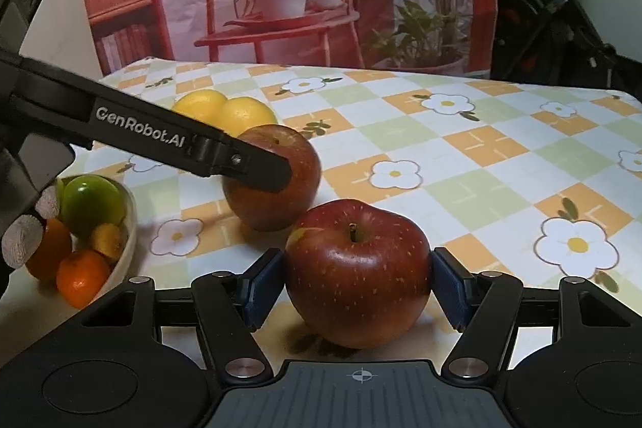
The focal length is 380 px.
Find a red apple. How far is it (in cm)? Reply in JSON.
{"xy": [356, 260], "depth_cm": 11.9}
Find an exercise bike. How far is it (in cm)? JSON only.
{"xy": [546, 40], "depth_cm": 110.1}
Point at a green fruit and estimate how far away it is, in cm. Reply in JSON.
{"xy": [90, 198], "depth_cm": 21.1}
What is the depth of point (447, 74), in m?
1.241
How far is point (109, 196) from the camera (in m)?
0.222
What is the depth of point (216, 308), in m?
0.078
